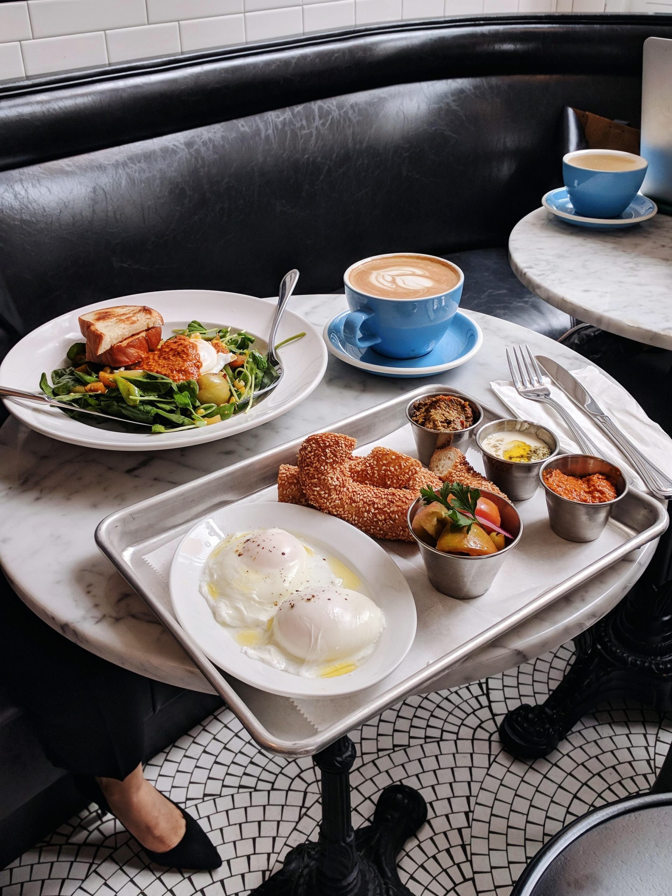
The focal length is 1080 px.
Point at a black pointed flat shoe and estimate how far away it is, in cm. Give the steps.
Pixel: (179, 854)
Endpoints: (75, 781), (219, 866)
Apparent size = √((219 - 75)² + (866 - 781)²) = 167 px
Real size ≈ 19.6 cm
Depth = focal length · real size / apparent size = 1080 · 19.6 / 167 = 126.8 cm
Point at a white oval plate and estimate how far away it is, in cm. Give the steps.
Pixel: (323, 538)
Endpoints: (171, 565), (415, 628)
Apparent size = √((415 - 171)² + (628 - 565)²) = 252 px
Real size ≈ 19.6 cm
Depth = focal length · real size / apparent size = 1080 · 19.6 / 252 = 84.0 cm
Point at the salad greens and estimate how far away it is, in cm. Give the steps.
Pixel: (160, 387)
Endpoints: (48, 396), (278, 375)
Apparent size = √((278 - 48)² + (396 - 375)²) = 231 px
Real size ≈ 22.7 cm
Depth = focal length · real size / apparent size = 1080 · 22.7 / 231 = 106.1 cm
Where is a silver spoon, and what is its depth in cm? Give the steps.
Pixel: (278, 313)
Endpoints: (266, 394), (293, 268)
Apparent size = √((293 - 266)² + (394 - 268)²) = 129 px
Real size ≈ 14.5 cm
Depth = focal length · real size / apparent size = 1080 · 14.5 / 129 = 121.4 cm
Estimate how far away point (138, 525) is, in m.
0.90
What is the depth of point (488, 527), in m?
0.85
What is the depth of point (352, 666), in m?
0.80
